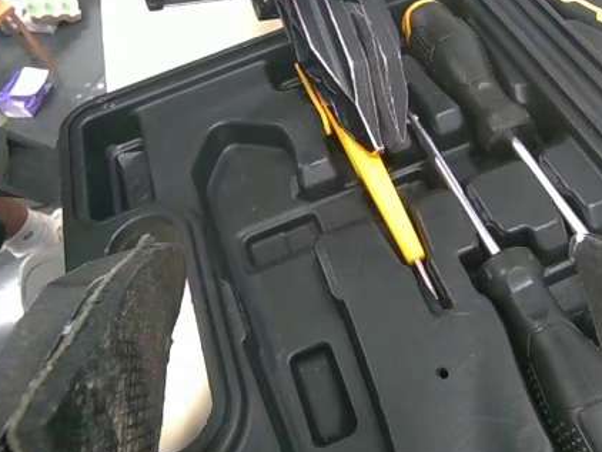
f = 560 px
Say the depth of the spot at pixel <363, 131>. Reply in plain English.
Relative to the camera, the spot at pixel <363, 131> sits at a depth of 0.188 meters.
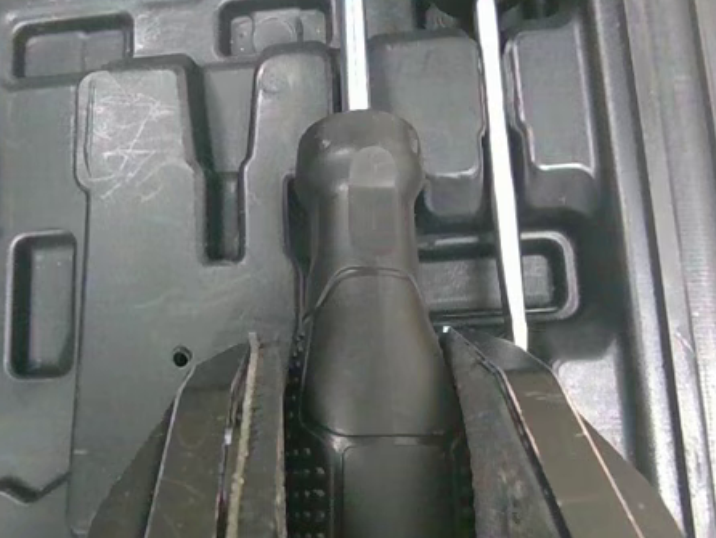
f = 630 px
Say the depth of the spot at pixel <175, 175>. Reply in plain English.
Relative to the camera, the spot at pixel <175, 175> sits at a depth of 0.119 meters.
